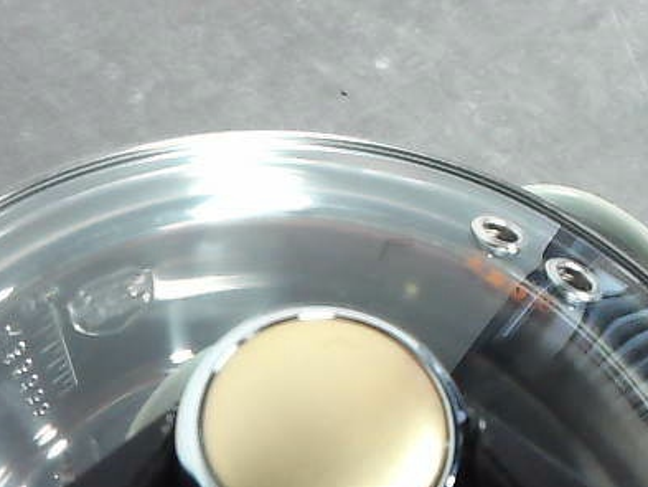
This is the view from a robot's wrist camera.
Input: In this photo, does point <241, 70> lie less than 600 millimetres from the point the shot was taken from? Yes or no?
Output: yes
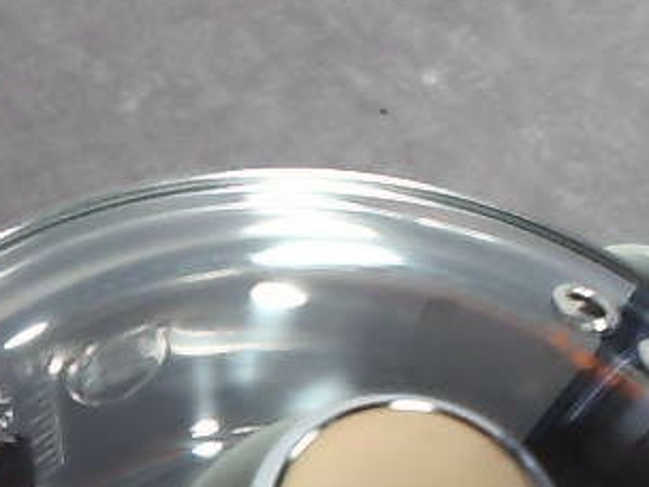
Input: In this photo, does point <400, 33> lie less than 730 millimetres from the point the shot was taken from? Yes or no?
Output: yes
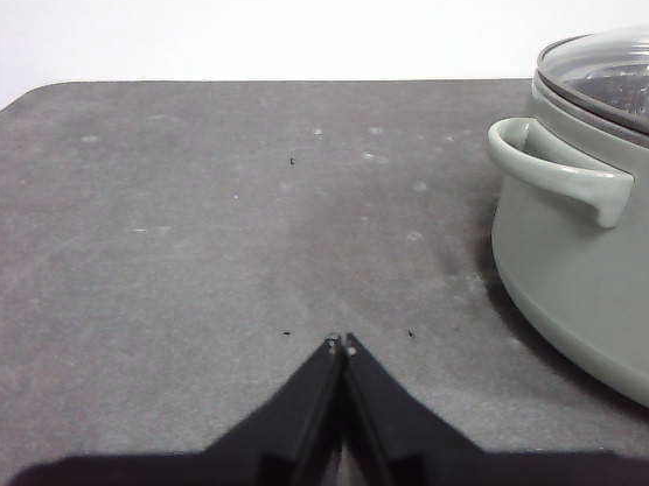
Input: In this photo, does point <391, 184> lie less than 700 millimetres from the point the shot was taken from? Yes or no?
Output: yes
